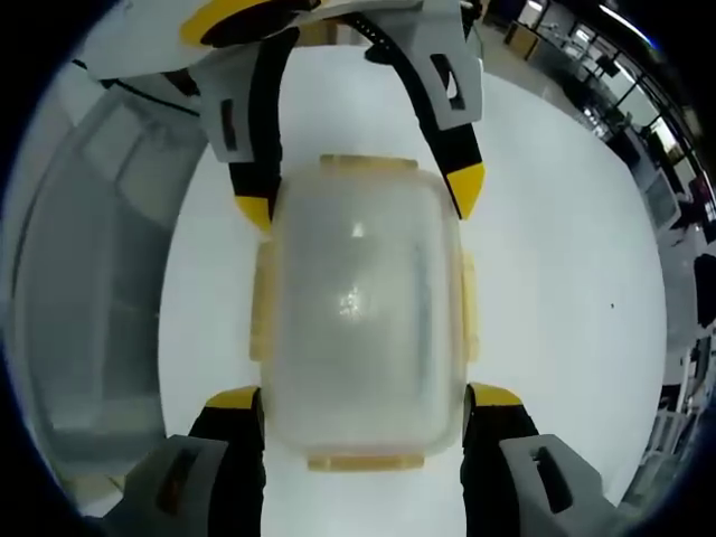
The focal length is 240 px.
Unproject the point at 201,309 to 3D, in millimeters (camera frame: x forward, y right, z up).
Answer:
(172, -140, -30)

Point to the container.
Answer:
(358, 302)

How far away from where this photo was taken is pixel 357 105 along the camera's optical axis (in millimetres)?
240

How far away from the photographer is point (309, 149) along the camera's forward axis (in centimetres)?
21.7

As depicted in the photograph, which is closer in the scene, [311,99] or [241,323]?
[241,323]

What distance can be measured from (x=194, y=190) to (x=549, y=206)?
0.432m

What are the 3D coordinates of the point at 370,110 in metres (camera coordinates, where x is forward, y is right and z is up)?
(0.239, 0.011, 0.203)

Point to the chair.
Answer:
(90,291)

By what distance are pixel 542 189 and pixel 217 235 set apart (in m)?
0.388

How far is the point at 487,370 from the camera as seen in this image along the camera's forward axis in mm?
177

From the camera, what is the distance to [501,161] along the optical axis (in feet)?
0.780

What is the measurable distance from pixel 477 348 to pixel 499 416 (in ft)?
0.405

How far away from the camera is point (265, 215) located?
0.390 feet

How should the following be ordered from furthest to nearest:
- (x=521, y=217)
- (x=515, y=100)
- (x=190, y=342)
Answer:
(x=515, y=100)
(x=521, y=217)
(x=190, y=342)

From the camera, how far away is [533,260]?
0.207 meters

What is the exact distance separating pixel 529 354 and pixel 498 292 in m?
0.075

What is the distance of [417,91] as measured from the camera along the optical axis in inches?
2.45

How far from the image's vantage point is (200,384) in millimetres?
156

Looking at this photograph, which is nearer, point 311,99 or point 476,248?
point 476,248
